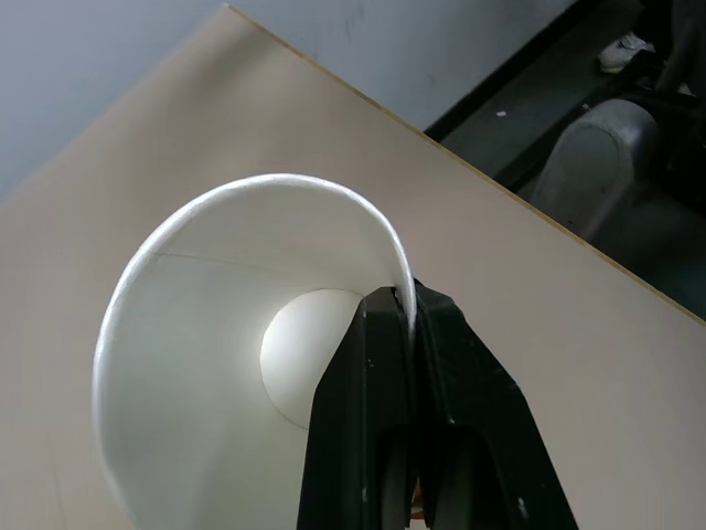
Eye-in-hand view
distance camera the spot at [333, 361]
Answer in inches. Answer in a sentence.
Measured from the camera, the spot at [333, 361] is 2.7 in away.
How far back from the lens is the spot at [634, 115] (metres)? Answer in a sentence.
The range from the camera to the spot at [634, 115] is 0.375 m.
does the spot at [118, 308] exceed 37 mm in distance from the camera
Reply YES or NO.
YES
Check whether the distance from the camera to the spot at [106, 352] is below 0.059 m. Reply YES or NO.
NO
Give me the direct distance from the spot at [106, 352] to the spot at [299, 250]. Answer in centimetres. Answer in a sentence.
distance from the spot at [106, 352] to the spot at [299, 250] is roughly 5.3 cm
